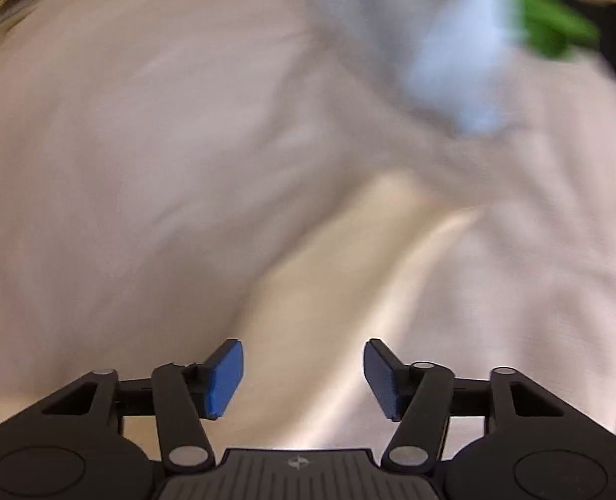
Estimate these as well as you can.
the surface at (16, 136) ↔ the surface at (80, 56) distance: 125 millimeters.
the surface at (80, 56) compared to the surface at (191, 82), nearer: The surface at (191, 82).
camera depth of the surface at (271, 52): 329 millimeters.
